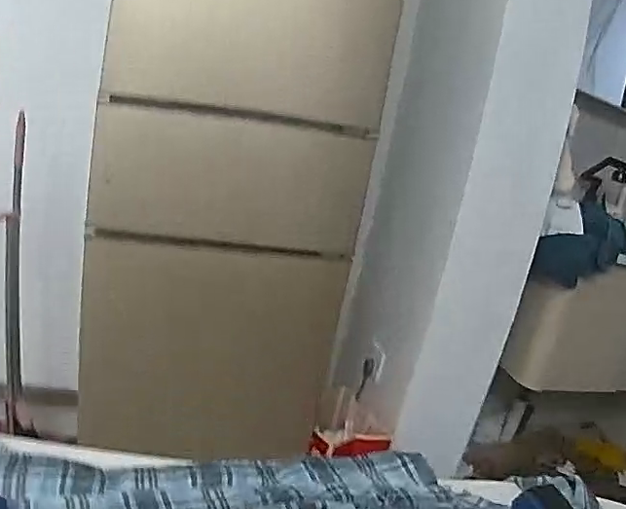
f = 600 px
> How far do you reckon point x=259, y=215 is from point x=351, y=178? Measure in centimetres.
18.9 centimeters
> Looking at this photo, what's the depth of point x=103, y=240? Measure in centimetres.
104.9 centimeters
> closer to camera: point x=616, y=458 or point x=68, y=101?
Point x=68, y=101
> the depth at point x=259, y=215? Measure in centimetres.
111.2 centimeters
